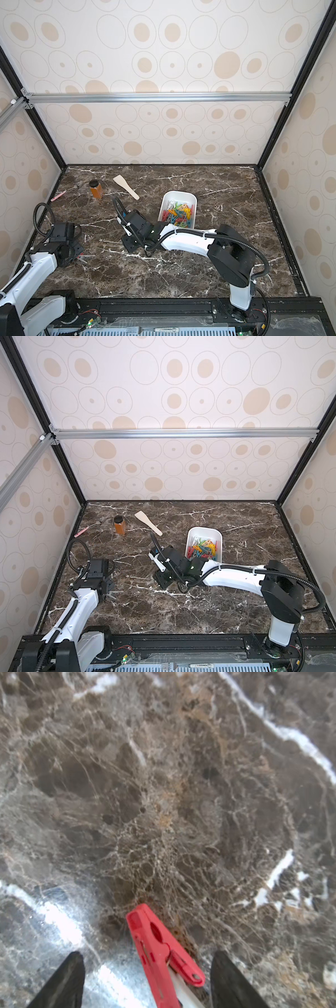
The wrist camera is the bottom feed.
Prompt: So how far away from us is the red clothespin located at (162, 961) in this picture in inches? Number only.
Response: 4.2

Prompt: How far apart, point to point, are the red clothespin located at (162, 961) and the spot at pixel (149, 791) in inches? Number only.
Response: 3.4

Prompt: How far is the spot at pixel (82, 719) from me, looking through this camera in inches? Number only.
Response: 4.7

